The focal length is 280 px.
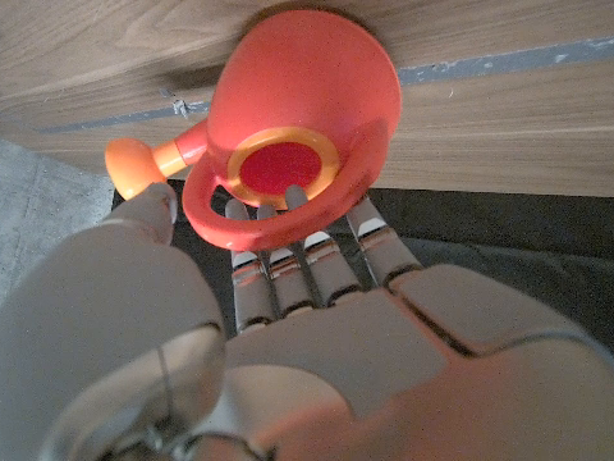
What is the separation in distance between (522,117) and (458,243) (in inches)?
8.06

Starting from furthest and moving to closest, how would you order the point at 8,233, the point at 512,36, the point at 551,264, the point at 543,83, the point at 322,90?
the point at 8,233 → the point at 551,264 → the point at 543,83 → the point at 512,36 → the point at 322,90

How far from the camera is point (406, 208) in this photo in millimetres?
489

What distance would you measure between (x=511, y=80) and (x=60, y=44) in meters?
0.395

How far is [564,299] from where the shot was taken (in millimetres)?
406

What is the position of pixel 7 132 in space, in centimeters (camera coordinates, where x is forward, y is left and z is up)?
(54.0, 66.9, 20.3)

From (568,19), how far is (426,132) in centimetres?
13.7

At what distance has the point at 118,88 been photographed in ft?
1.026

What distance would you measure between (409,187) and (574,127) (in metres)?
0.208

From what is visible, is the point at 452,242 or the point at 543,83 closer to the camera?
the point at 543,83

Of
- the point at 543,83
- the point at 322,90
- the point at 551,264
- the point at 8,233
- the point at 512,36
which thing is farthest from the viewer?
the point at 8,233

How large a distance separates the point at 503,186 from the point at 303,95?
375mm

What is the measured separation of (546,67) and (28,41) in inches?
17.52

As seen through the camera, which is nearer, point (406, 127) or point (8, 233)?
point (406, 127)

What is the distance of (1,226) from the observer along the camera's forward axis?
1.964ft

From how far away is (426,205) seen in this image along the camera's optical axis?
18.88 inches

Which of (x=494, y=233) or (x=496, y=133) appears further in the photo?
(x=494, y=233)

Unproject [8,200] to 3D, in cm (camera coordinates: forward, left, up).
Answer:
(60.9, 75.6, 7.1)

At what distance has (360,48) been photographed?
0.571 ft

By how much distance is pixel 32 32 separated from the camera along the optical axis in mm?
235

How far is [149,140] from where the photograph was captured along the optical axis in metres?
0.455

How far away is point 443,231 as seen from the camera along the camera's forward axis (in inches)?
18.28

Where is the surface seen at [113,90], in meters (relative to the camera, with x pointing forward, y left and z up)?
(0.314, 0.234, 0.156)
